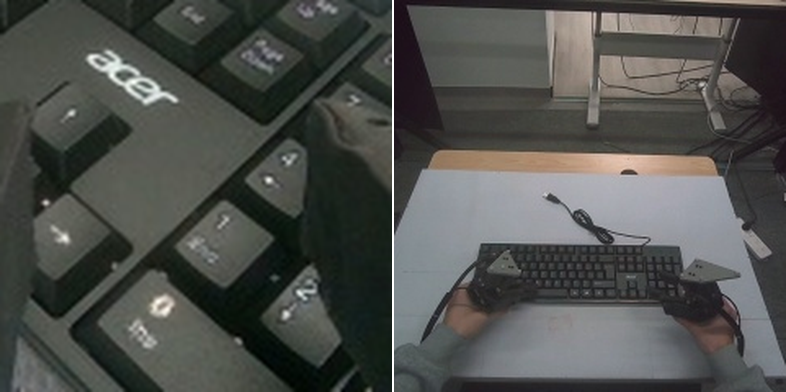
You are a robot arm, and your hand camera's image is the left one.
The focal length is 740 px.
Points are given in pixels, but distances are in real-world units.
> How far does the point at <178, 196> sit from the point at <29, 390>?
4.5 centimeters
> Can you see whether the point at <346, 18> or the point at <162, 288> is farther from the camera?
the point at <346, 18>
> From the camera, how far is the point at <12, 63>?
15.9 centimeters
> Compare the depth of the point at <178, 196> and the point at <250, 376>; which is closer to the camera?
the point at <250, 376>
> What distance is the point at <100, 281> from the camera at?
13.4 centimeters
